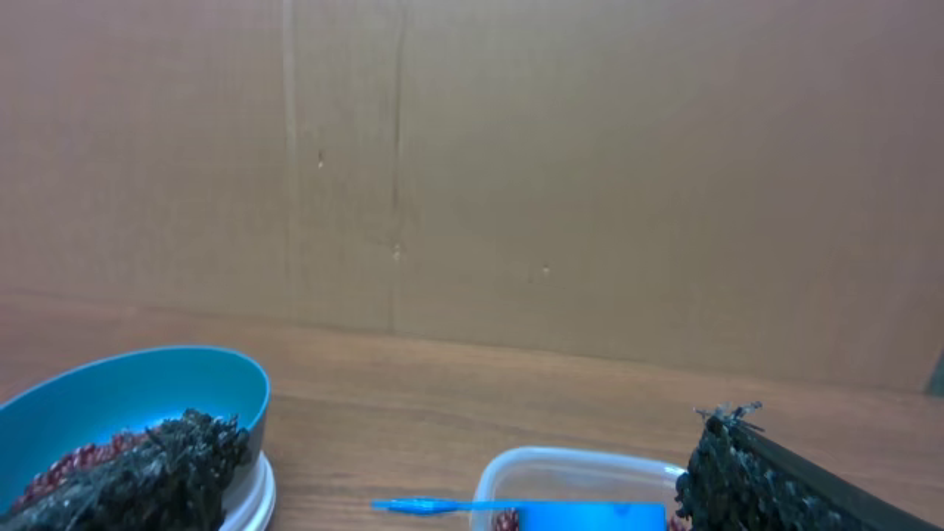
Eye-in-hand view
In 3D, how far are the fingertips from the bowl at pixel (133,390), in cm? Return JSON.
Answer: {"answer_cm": 39.0}
